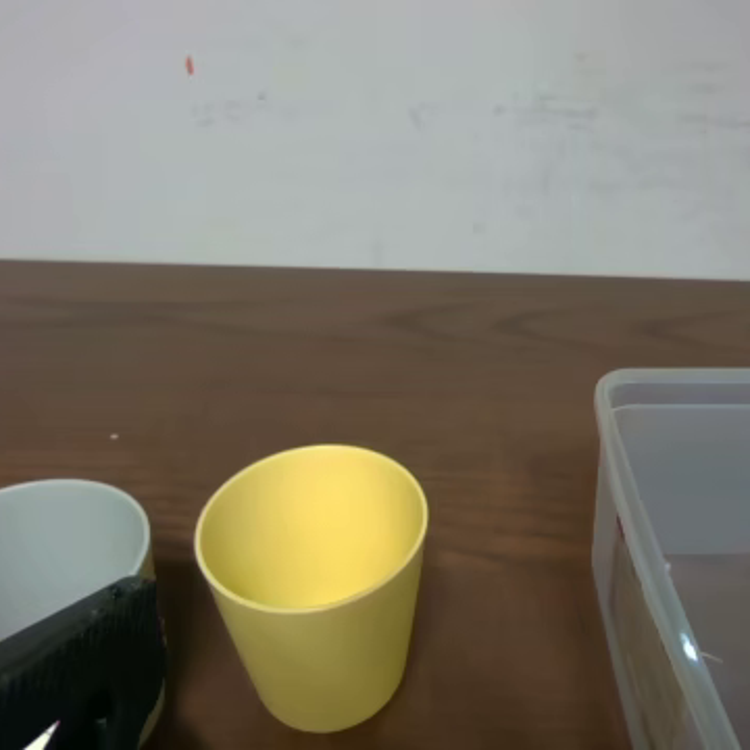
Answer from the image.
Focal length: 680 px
The approach-axis offset between the TCP and the yellow cup seen at (313, 521) is 13.6 cm.
To center on the yellow cup seen at (313, 521), the arm must translate left.
Relative to the jaws, the side-to-side position of the white cup seen at (30, 544) is 15.8 cm left.
